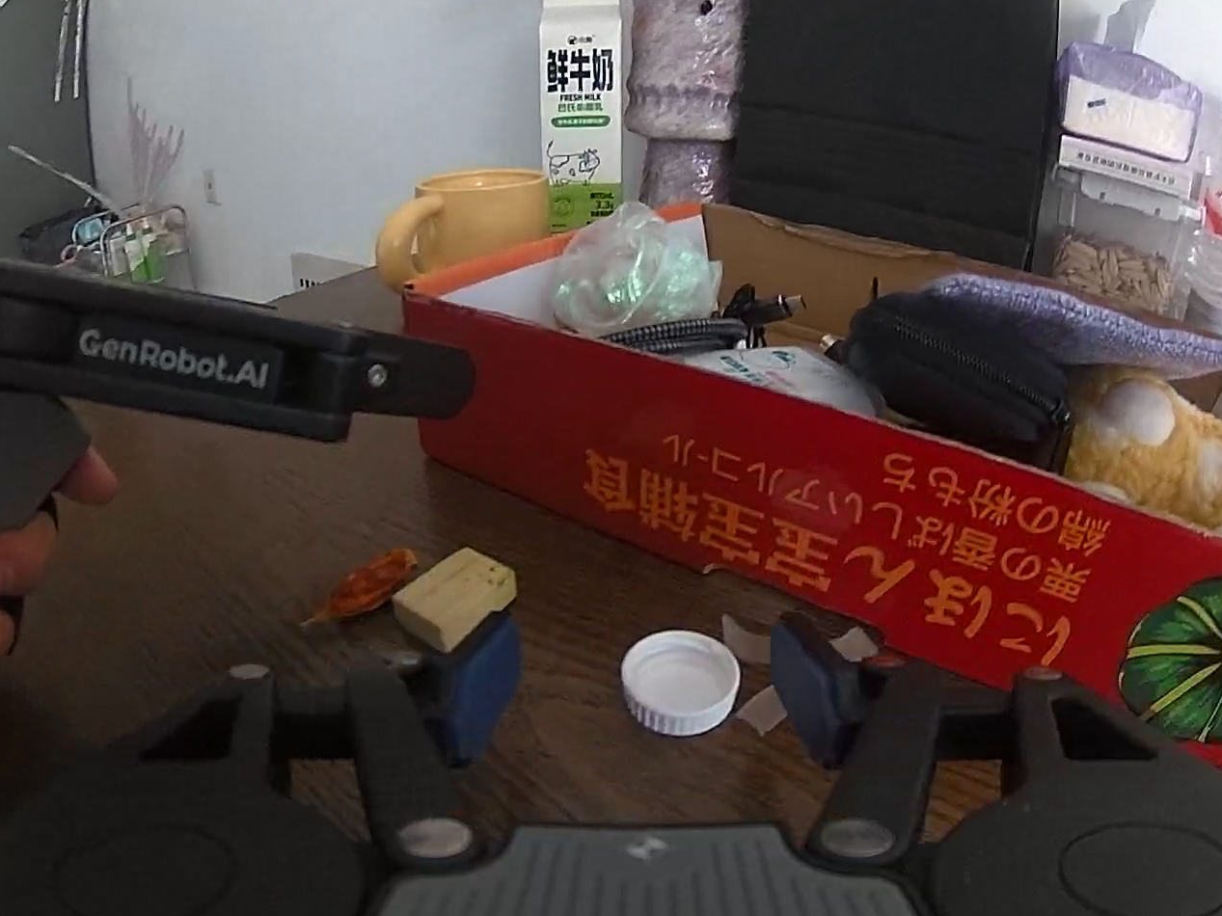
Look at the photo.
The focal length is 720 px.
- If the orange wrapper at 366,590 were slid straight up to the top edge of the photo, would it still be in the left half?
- Yes.
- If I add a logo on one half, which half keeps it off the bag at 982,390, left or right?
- Left.
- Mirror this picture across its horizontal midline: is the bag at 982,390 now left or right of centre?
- Right.
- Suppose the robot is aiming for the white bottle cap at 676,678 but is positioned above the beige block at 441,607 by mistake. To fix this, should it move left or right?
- Right.
